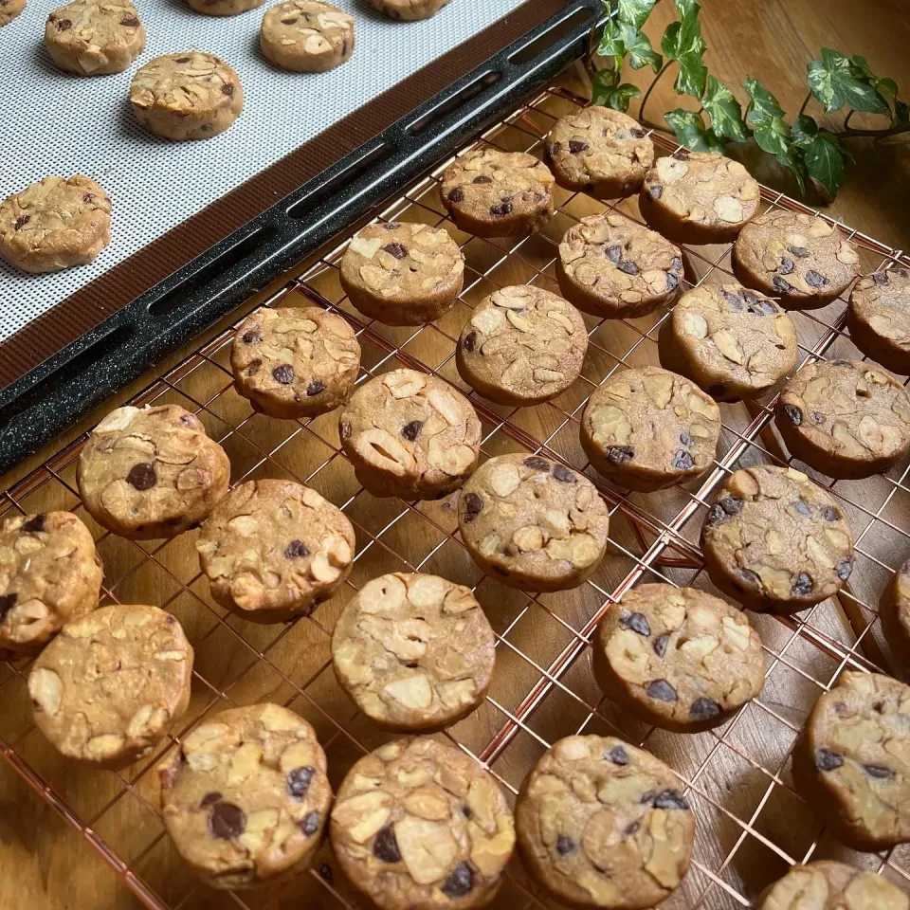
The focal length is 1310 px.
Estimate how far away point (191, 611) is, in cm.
40.3
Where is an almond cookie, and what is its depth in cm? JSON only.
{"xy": [247, 796], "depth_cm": 33.4}
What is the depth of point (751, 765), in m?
0.39
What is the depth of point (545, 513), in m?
0.39
